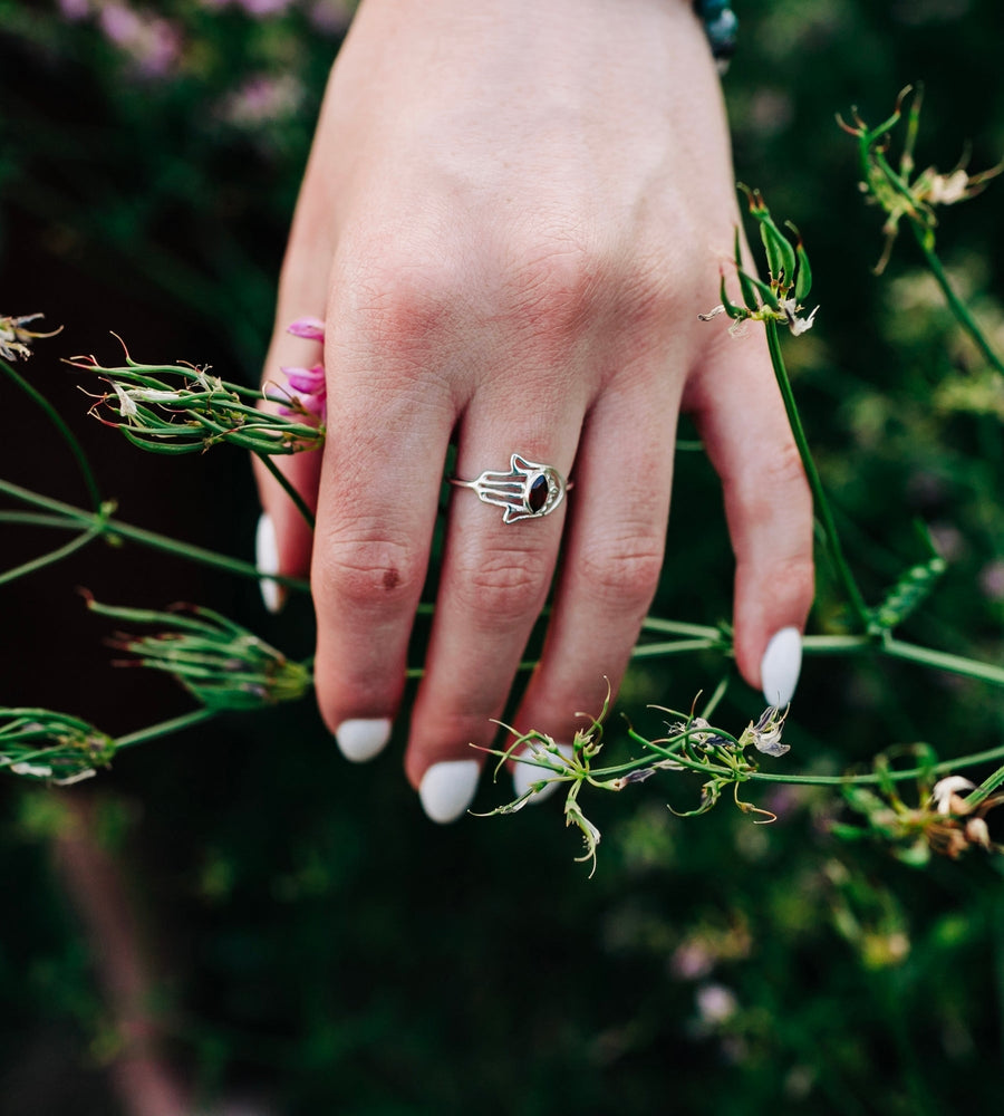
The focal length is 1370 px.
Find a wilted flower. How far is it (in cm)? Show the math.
Pixel: (199, 410)
Edge pixels: (69, 363), (324, 432)
Apparent size = √((324 − 69)² + (432 − 363)²) = 264 px
True size ≈ 4.0 cm
Depth = focal length × true size ÷ apparent size = 1370 × 4.0 ÷ 264 = 20.8 cm
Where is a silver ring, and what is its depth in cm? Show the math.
Pixel: (520, 489)
Edge pixels: (450, 482), (567, 490)
Apparent size = √((567 − 450)² + (490 − 482)²) = 117 px
True size ≈ 1.9 cm
Depth = focal length × true size ÷ apparent size = 1370 × 1.9 ÷ 117 = 22.2 cm
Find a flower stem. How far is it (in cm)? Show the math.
Pixel: (816, 479)
Edge pixels: (764, 323), (865, 626)
Apparent size = √((865 − 764)² + (626 − 323)²) = 319 px
True size ≈ 5.1 cm
Depth = focal length × true size ÷ apparent size = 1370 × 5.1 ÷ 319 = 21.9 cm
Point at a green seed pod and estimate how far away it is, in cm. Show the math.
Pixel: (772, 240)
Edge pixels: (741, 183), (790, 286)
Apparent size = √((790 − 741)² + (286 − 183)²) = 114 px
True size ≈ 1.6 cm
Depth = focal length × true size ÷ apparent size = 1370 × 1.6 ÷ 114 = 19.2 cm
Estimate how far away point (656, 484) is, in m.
0.239
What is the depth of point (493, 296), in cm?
22.5
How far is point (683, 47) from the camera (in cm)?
25.8
